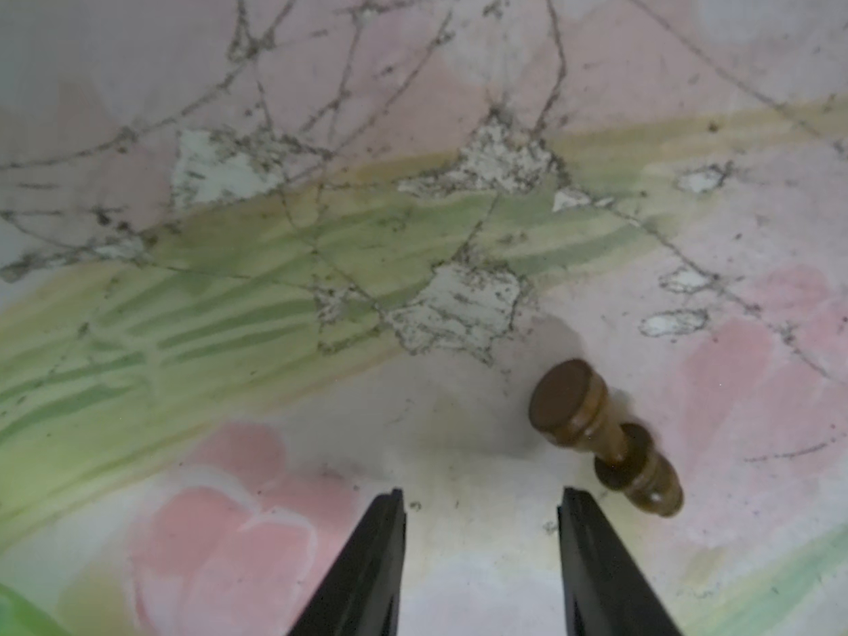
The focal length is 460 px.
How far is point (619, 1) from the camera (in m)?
0.084
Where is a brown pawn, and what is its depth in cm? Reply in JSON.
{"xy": [570, 413], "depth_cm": 9.5}
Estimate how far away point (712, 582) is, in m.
0.127
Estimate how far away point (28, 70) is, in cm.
7.9
